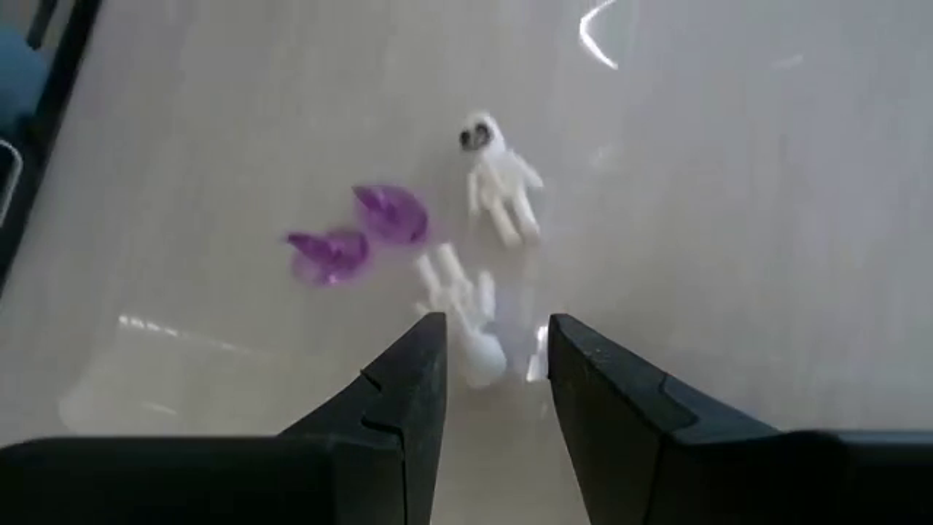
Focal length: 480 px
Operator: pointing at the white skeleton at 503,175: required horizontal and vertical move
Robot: left 0.0 cm, then up 3.4 cm
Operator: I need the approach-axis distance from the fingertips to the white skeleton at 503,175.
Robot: ~2.3 cm
